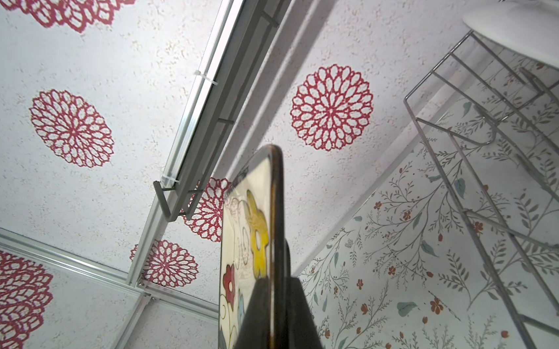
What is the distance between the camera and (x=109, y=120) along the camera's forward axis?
0.470 meters

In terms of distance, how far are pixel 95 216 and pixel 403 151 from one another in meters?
0.794

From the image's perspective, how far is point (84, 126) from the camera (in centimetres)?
47.6

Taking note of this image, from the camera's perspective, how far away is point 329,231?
60.0 centimetres

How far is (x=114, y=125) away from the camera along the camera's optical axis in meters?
0.474

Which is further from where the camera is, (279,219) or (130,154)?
(130,154)

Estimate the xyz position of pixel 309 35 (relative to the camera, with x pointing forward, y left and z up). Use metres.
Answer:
(0.392, -0.055, 0.237)

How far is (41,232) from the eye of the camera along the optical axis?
63.8 cm

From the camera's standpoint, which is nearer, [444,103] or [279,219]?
[279,219]

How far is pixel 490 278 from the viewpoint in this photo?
0.254 metres

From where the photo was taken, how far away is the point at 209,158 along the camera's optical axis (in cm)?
40.3

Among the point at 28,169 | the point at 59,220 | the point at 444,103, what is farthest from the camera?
the point at 59,220

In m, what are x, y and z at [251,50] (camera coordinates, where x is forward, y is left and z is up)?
(0.307, 0.040, 0.166)

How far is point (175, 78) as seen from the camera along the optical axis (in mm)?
426

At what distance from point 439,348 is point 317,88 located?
1.344ft

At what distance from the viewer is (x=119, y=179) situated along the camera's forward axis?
544mm

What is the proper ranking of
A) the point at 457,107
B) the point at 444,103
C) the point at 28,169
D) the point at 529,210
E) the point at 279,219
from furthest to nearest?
the point at 28,169 → the point at 444,103 → the point at 457,107 → the point at 529,210 → the point at 279,219

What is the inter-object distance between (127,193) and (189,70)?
348mm

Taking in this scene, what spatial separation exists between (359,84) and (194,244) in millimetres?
588

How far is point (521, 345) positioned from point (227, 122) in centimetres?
41.3

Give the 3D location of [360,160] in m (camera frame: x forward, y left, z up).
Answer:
(0.513, -0.189, 0.032)

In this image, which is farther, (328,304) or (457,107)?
(328,304)

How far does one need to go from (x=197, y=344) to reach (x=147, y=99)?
69.8 cm
